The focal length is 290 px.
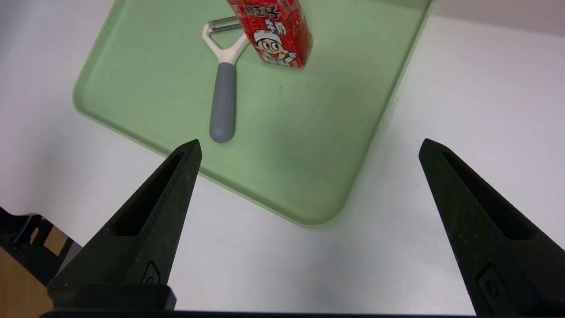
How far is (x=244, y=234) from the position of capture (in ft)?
0.91

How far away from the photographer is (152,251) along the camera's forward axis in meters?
0.07

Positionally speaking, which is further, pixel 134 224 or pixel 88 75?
pixel 88 75

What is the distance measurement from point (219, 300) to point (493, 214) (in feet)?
0.84

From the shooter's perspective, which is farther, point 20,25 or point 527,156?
point 20,25

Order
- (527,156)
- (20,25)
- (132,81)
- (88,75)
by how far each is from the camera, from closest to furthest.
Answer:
(527,156) → (132,81) → (88,75) → (20,25)

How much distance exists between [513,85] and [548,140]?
50 mm

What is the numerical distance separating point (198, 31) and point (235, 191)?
0.658 ft

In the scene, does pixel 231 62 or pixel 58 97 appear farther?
pixel 58 97

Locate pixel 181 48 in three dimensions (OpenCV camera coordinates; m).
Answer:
(-0.124, -0.135, 0.343)

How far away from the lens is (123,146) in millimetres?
346

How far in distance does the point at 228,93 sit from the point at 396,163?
0.575ft

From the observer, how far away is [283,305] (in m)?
0.26

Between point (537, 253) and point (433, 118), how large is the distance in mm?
201

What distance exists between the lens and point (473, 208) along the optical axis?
0.260 feet

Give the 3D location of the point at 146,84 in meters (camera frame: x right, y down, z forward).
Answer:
(-0.170, -0.094, 0.350)

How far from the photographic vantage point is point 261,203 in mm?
277

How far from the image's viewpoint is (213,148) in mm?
305

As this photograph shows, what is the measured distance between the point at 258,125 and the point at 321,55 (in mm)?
94

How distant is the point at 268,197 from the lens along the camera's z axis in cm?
27.6

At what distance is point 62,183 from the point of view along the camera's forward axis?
1.201 feet

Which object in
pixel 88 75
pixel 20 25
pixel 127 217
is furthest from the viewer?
pixel 20 25

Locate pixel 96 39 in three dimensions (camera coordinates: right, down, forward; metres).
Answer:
(-0.251, -0.162, 0.378)
